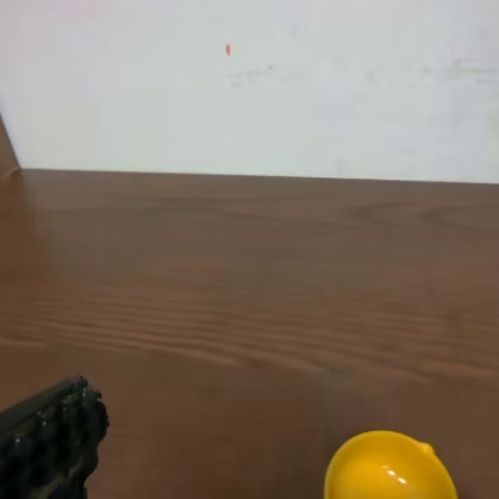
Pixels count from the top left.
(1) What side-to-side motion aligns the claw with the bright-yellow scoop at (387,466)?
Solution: Best guess: 0.039 metres right.
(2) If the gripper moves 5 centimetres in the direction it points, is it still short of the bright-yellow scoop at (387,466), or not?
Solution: Yes
